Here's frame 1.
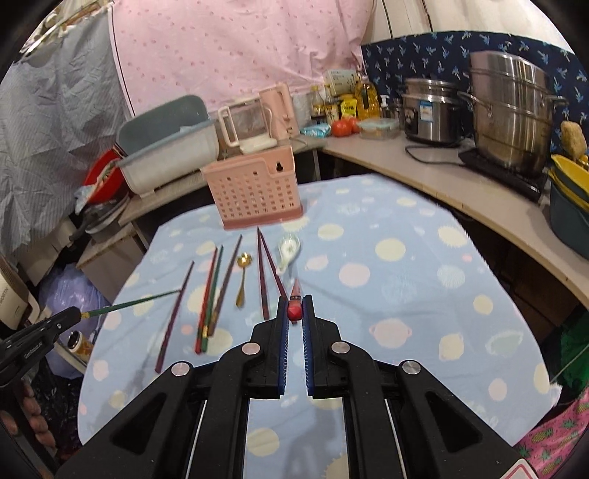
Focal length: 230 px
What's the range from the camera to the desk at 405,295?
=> About 28.1 centimeters
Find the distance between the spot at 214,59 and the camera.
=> About 72.1 centimeters
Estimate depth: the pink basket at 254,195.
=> About 45.7 centimeters
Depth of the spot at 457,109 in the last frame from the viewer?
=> About 54.5 centimeters
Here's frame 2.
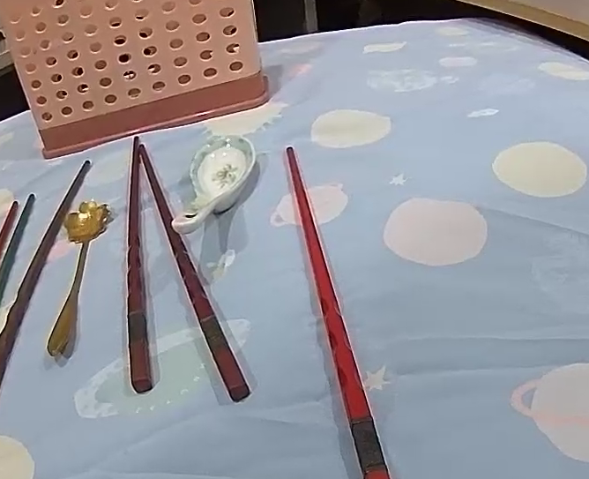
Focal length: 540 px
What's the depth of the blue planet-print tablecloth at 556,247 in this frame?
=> About 22.2 centimeters
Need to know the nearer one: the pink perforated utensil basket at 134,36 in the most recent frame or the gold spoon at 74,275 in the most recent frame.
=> The gold spoon
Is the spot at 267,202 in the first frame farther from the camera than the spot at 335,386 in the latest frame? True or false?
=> True
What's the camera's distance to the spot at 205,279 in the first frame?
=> About 38.3 centimeters
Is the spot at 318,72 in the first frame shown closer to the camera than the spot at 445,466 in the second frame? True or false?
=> False
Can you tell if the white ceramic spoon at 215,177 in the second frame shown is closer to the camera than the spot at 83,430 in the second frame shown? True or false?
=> False
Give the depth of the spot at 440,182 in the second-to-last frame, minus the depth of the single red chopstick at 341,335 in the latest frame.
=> 25.8 centimeters
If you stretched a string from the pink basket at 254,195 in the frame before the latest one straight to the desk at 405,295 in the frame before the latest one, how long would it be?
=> About 33.9 centimeters
